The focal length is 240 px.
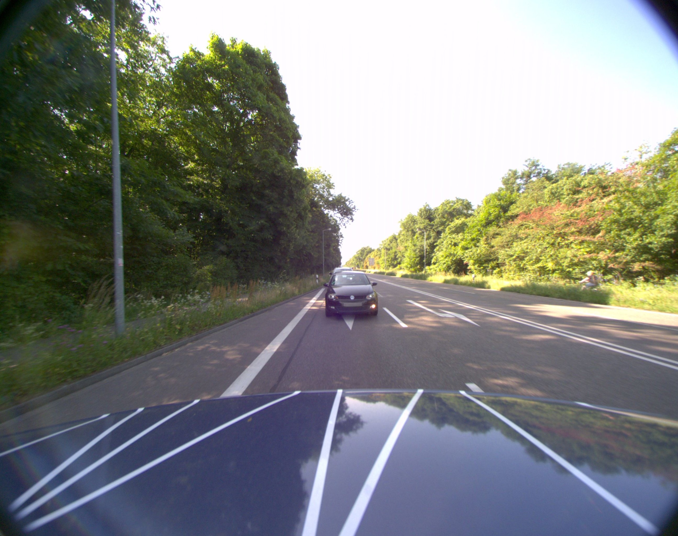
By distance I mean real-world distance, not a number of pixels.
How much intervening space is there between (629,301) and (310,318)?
12655 mm

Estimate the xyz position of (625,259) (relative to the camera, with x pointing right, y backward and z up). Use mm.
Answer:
(17092, -14258, 687)

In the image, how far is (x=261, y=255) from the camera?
18039mm

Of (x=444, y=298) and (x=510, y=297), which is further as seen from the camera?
(x=510, y=297)

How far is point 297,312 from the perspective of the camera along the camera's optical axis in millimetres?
9253

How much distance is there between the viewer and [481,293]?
15.8 m

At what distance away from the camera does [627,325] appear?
269 inches

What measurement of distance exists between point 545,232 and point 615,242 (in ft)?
22.0

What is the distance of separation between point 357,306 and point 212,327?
4.04 meters

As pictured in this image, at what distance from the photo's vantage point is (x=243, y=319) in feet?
24.8

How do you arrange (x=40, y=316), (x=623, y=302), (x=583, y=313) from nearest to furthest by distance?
(x=40, y=316) → (x=583, y=313) → (x=623, y=302)

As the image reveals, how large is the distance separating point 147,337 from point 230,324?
2.23 meters

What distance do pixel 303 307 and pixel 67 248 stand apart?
24.0 ft

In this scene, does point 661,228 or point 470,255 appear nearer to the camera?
point 661,228

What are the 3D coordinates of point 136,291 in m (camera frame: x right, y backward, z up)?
(-8.63, -10.09, -0.90)

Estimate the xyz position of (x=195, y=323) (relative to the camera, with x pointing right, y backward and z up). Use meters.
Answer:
(-3.67, -6.04, -1.35)

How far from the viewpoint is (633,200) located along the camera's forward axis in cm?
1382

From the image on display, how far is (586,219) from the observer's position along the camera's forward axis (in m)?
16.1

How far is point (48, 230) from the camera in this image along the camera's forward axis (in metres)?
5.83

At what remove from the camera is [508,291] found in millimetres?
16083

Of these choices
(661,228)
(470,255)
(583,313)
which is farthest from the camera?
(470,255)

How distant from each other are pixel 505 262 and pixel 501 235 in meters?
5.11

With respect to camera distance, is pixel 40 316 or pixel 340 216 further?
pixel 340 216
